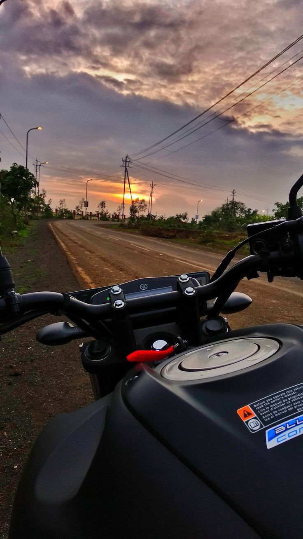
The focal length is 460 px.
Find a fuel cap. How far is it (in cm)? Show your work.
Pixel: (220, 358)
Endpoints: (161, 373), (278, 344)
Span in pixels = sqrt((278 - 161)**2 + (373 - 344)**2) = 121 px
Actual span ~ 12.5 cm
Distance = focal length * actual span / span in pixels = 460 * 12.5 / 121 = 47.5 cm
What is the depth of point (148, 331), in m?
0.502
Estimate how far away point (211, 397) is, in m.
0.461
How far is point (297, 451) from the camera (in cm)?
45.5
